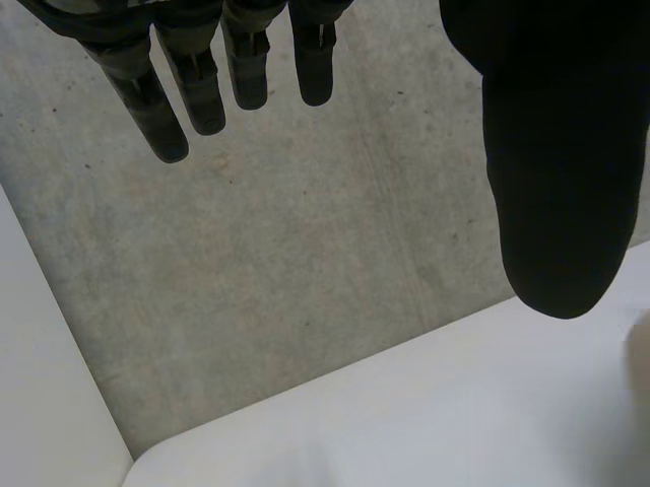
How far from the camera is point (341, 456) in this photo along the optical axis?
488mm

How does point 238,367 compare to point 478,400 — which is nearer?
point 478,400

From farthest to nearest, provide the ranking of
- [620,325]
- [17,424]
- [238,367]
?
[238,367] > [620,325] > [17,424]

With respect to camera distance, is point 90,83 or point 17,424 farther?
point 90,83

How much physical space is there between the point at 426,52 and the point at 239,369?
25.15 inches

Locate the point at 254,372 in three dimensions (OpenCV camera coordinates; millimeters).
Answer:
(-126, 222, 699)

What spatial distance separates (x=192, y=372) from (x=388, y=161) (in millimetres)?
498

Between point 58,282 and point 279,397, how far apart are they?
0.41 meters

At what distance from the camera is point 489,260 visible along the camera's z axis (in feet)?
2.46

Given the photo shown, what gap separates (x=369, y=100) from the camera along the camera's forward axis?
67.6 centimetres

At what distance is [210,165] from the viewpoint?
0.65 m

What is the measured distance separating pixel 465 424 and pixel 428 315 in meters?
0.29

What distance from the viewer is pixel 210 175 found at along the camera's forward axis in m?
0.65

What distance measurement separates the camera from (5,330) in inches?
19.45

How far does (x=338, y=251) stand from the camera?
69.9 cm

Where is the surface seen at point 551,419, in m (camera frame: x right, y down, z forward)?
(0.246, 0.188, 0.429)

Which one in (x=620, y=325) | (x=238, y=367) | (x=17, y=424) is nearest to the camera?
(x=17, y=424)

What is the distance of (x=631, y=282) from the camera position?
0.68 meters

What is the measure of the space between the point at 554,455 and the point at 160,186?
62.5cm

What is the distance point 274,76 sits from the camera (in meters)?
0.65

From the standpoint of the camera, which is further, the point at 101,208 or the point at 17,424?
the point at 101,208

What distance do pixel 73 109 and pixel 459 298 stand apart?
72.3cm

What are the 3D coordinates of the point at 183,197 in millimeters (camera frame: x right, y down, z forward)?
(-231, -80, 645)
